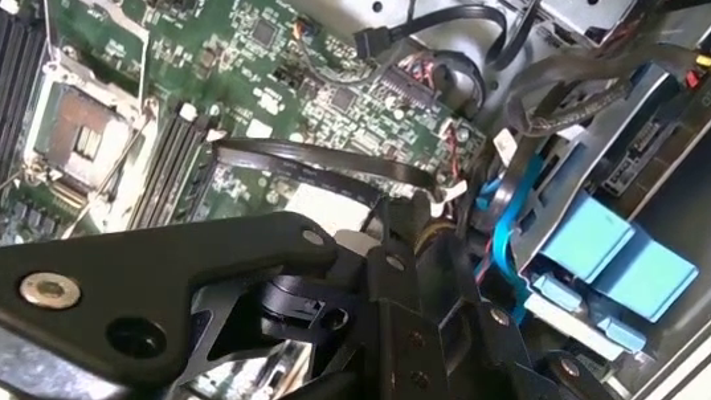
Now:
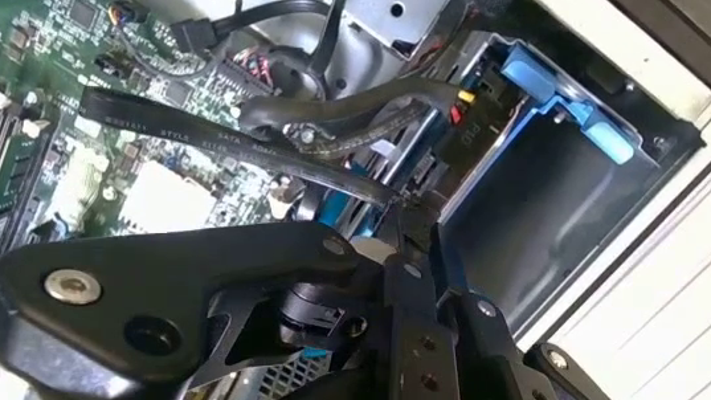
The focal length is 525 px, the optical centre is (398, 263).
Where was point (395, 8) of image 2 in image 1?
out of view
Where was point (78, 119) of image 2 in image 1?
[250, 129]
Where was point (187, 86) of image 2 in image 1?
[351, 93]
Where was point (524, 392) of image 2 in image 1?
on the gripper
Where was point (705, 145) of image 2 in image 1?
out of view
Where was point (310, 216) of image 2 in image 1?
[509, 195]
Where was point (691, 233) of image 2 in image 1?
out of view
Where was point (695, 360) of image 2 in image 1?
out of view
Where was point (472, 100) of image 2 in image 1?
out of view
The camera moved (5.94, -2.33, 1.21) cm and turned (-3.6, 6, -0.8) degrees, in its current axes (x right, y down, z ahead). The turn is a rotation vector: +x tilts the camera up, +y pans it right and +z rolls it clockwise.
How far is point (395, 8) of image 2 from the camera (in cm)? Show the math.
Same point in image 1: out of view, so can't triangulate
Estimated depth ≈ 20.0 cm
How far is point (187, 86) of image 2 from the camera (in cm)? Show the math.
Same point in image 1: (351, 93)
Lens distortion: small
Corrected for the turn = (351, 93) rotated by (3.6, -6, 0.8) degrees = (296, 52)
Disparity in x = 296 - 187 = 109 px
Pixels from centre = 296 - 398 = -102 px
Depth = (focal length · move right - pixels from centre · move ahead) / disparity = (525 · 5.94 - (-102) · 1.21) / 109 = (3118.5 - (-123.42)) / 109 = 3241.92 / 109 = 29.7 cm
